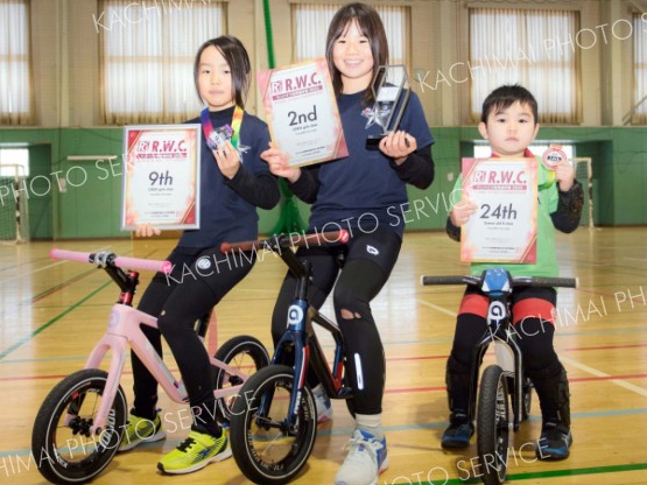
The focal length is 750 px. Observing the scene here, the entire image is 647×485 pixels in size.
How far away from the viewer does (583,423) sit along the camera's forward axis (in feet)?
9.59

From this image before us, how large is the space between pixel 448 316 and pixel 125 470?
360 cm

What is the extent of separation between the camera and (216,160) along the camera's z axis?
2566 mm

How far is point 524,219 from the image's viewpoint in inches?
96.7

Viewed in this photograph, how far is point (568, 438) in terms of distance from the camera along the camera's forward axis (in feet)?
8.49

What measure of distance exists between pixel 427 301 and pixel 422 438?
12.9ft

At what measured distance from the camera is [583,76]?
775 inches

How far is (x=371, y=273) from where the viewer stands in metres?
2.42

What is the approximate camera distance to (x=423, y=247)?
45.5ft

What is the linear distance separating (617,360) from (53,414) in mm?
2990

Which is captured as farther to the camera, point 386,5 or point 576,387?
point 386,5

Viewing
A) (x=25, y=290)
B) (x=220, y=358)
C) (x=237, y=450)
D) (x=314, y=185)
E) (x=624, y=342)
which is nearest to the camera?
(x=237, y=450)

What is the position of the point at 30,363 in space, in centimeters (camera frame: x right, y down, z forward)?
(-164, 68, 423)

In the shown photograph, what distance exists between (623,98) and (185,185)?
19670 mm

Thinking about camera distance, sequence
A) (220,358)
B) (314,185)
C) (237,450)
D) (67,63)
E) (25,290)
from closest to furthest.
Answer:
(237,450)
(314,185)
(220,358)
(25,290)
(67,63)

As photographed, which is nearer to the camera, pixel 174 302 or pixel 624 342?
pixel 174 302

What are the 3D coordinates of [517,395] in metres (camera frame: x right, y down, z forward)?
(0.64, 0.50, 2.47)

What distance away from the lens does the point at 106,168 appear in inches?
717

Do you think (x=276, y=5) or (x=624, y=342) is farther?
(x=276, y=5)

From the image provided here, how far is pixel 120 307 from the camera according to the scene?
2451mm

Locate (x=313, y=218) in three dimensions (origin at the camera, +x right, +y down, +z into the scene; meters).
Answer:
(-0.04, -0.08, 2.59)

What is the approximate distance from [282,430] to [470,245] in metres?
0.86

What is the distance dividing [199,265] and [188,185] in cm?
27
